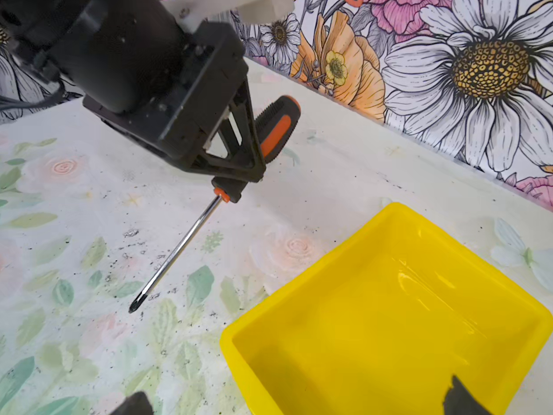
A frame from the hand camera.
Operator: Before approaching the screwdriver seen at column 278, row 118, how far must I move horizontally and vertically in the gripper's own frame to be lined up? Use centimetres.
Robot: left 1.4 centimetres; up 5.6 centimetres
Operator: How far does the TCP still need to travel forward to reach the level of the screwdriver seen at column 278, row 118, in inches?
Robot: 8.0 inches
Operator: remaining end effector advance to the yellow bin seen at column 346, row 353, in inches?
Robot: 6.3 inches
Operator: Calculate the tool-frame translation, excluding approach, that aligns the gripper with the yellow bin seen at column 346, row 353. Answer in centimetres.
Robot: right 5.2 centimetres; down 15.3 centimetres
